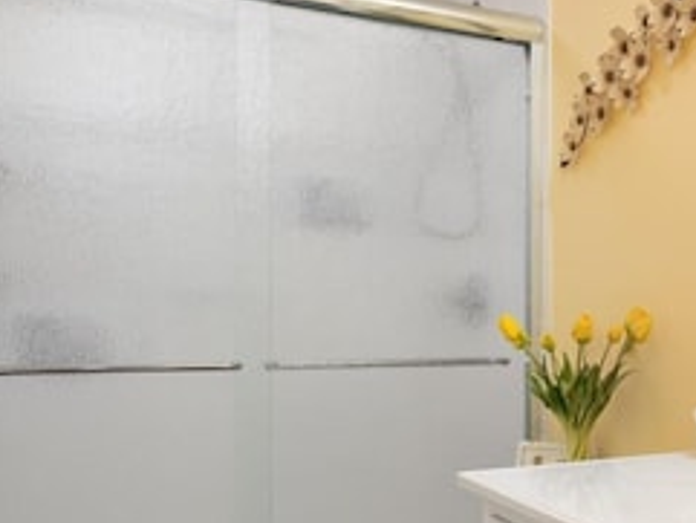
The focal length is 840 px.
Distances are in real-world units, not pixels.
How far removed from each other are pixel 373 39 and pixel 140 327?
90 centimetres

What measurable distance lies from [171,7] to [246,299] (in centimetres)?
68

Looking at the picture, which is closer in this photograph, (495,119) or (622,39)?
(622,39)

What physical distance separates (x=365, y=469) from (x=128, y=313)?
2.16ft

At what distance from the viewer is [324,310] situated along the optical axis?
2.11 m

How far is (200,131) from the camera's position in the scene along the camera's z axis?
207 centimetres

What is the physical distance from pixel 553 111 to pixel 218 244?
3.02 ft

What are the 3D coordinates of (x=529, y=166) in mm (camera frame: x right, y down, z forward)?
(502, -260, 2250)

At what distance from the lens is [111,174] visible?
2.01 m

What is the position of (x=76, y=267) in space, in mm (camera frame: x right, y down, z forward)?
(-560, 20, 1984)

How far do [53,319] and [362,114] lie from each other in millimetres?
847

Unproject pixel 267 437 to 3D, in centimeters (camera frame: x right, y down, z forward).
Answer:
(-18, 42, 206)

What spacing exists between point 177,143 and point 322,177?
1.09ft

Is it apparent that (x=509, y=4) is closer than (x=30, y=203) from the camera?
No

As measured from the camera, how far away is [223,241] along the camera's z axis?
6.78 ft

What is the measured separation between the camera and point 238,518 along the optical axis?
6.66 feet

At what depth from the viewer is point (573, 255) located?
2086 millimetres

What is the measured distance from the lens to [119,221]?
2.01 metres

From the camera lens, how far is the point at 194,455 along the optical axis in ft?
6.61

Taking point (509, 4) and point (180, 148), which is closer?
point (180, 148)

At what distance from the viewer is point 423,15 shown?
220 centimetres
